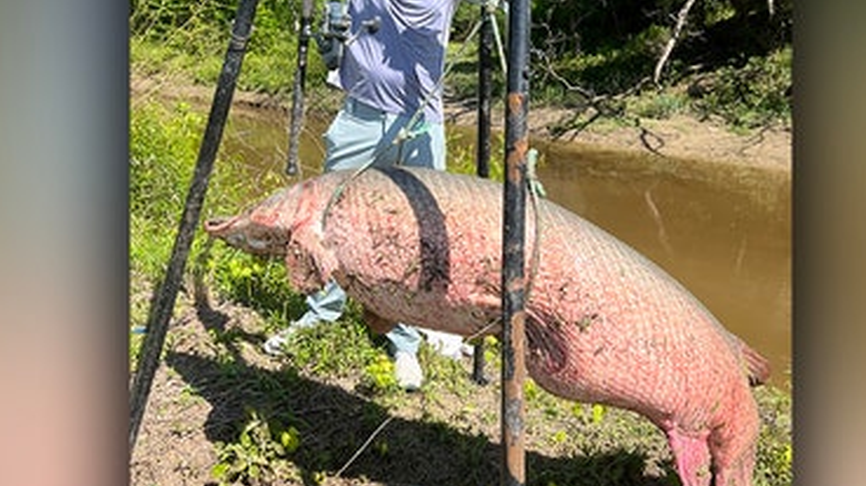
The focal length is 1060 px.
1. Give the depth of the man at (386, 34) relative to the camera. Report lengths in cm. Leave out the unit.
389.1
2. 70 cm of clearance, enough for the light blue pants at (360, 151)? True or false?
true
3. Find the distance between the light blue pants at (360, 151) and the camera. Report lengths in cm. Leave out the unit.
396.1
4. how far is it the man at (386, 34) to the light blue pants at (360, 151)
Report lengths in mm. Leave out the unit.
445
